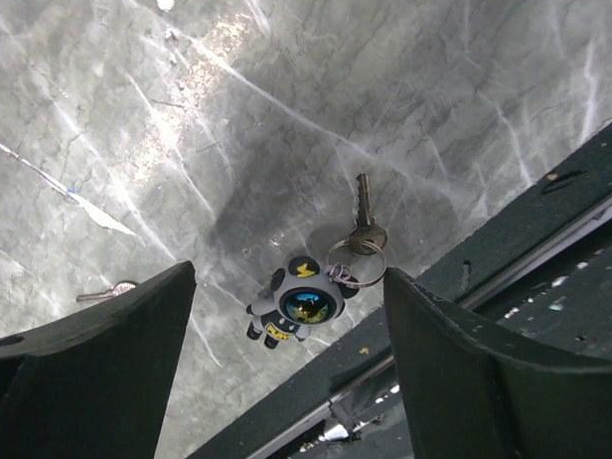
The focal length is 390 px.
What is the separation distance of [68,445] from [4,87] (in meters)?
0.13

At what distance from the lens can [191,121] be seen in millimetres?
137

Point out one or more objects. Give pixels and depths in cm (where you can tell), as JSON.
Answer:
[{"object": "counter", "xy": [284, 78], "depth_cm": 12.8}, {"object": "small ring", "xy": [356, 262]}, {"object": "key", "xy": [365, 221], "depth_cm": 15.1}, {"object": "little figure charm", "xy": [298, 302], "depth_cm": 14.3}, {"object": "dark rail", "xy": [543, 236], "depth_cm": 16.4}]

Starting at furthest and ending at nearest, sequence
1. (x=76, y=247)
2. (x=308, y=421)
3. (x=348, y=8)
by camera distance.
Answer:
(x=308, y=421), (x=76, y=247), (x=348, y=8)

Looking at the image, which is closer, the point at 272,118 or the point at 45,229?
the point at 272,118

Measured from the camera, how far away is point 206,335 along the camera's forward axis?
187 millimetres

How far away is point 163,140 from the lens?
0.463 feet

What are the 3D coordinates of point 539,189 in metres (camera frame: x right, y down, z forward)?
(0.094, -0.016, 0.155)

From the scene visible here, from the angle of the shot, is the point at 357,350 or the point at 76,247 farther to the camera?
the point at 357,350

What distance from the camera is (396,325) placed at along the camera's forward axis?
0.13m

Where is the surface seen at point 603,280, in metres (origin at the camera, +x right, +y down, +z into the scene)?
(0.120, 0.021, 0.156)

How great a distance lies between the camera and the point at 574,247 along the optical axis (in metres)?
0.16

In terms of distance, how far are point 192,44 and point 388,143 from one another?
2.88 inches

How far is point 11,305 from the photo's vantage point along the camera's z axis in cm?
18.7

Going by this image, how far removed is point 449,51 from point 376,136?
34mm

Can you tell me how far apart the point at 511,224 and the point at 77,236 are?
0.18m

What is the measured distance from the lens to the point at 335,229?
154 mm

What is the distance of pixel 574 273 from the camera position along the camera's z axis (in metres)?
0.15
